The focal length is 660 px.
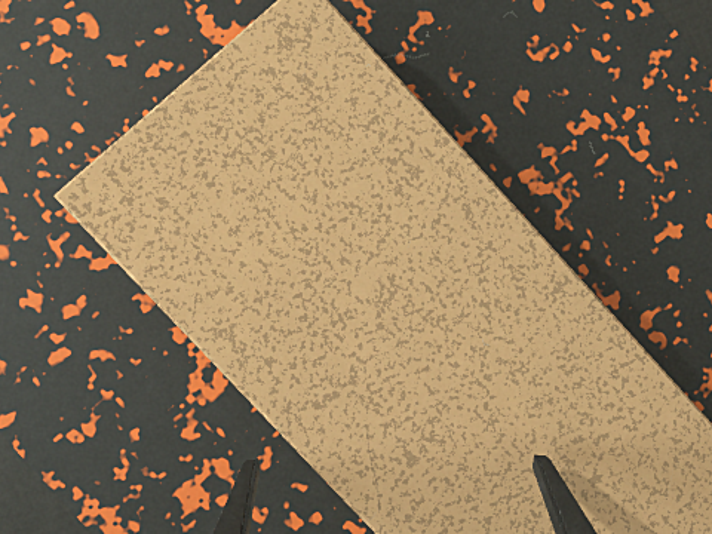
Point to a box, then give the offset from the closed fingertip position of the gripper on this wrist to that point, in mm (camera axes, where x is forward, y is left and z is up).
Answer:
(396,301), offset (3, 0, 38)

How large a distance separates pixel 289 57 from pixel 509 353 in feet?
0.295

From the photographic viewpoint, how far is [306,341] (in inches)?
6.20

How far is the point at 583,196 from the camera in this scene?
0.617ft

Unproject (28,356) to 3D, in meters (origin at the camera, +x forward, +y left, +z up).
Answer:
(0.174, 0.086, -0.024)

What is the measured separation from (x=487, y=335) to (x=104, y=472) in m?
0.106

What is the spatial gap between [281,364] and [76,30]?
105 mm

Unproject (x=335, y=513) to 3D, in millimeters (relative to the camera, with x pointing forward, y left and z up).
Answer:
(180, 5, -68)

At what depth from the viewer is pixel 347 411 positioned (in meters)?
0.158

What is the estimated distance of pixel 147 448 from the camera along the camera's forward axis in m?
0.176

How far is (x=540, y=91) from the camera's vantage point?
0.188m

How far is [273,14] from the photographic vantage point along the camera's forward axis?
159 millimetres

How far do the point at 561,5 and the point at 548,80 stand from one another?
22mm

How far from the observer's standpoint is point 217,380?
0.178 meters

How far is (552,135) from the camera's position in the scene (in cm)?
18.8
